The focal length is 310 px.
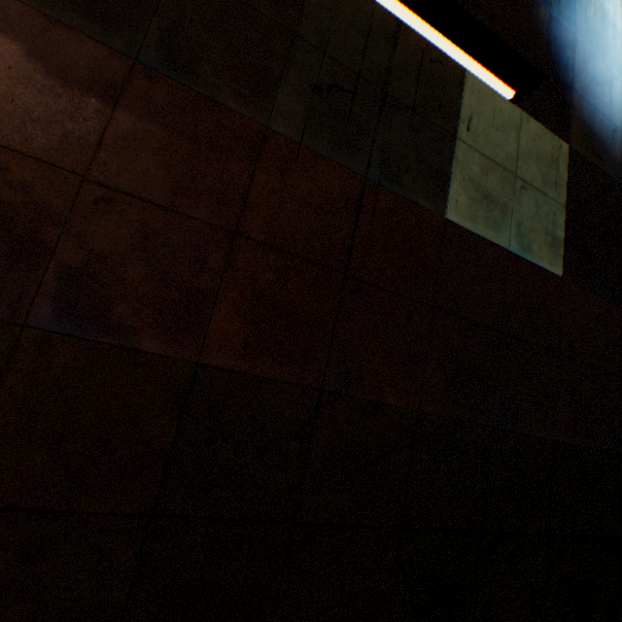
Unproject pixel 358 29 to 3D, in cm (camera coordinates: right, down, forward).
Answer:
(71, -425, 470)

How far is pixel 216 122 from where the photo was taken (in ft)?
12.1

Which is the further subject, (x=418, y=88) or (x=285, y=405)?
(x=418, y=88)

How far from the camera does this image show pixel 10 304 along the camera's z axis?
277 cm

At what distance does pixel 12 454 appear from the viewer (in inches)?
105

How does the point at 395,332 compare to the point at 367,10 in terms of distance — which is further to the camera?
the point at 367,10

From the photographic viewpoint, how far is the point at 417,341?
448 centimetres

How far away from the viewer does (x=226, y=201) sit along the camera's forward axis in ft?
11.9

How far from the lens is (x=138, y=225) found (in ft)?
10.6

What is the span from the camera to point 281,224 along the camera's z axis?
3.86 m

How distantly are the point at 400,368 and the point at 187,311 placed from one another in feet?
9.41

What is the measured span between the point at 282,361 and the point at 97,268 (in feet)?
6.94

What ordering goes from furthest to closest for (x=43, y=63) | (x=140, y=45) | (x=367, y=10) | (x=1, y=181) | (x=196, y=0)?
(x=367, y=10)
(x=196, y=0)
(x=140, y=45)
(x=43, y=63)
(x=1, y=181)

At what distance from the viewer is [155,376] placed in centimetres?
314

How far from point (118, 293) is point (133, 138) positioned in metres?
1.67

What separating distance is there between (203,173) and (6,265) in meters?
2.05

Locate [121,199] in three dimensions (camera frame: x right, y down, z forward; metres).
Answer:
(-1.95, -1.15, 3.21)

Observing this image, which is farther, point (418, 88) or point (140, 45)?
point (418, 88)

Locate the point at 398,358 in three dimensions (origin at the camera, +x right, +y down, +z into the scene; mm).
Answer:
(1222, 655, 4320)

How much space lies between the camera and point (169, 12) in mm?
3615

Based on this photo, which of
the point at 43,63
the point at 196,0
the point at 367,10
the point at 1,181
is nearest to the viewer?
the point at 1,181

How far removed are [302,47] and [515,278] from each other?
16.3 feet

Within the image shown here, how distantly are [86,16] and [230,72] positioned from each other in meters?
1.49
